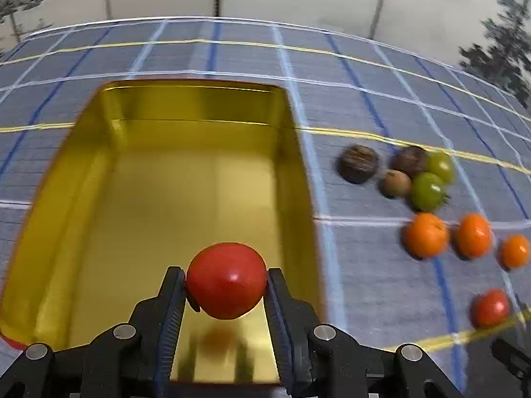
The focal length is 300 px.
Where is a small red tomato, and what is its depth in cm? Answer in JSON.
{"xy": [228, 273], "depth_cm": 10.0}
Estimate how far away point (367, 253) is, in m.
0.21
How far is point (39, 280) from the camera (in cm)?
16.7
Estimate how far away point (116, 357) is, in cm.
6.5
